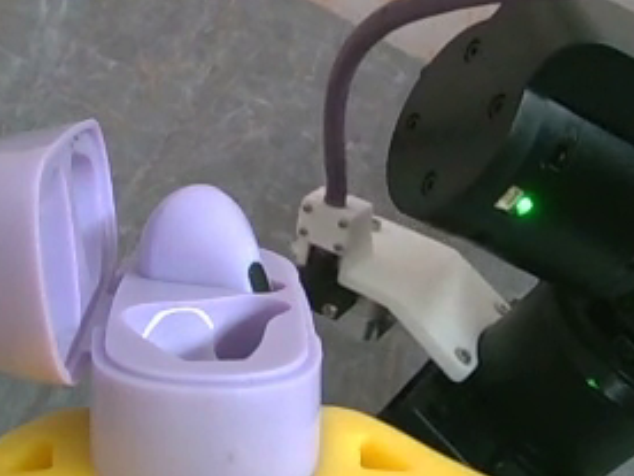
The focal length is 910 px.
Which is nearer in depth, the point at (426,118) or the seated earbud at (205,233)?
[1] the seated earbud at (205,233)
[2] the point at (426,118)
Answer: 1
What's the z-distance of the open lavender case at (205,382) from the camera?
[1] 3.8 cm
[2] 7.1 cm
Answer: 2
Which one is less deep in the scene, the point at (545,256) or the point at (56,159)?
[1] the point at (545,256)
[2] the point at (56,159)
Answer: 2
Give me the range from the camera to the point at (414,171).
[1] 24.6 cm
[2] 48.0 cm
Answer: 1
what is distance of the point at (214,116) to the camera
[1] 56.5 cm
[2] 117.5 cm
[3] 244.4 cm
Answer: 1
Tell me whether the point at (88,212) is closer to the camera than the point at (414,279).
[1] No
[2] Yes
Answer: 2
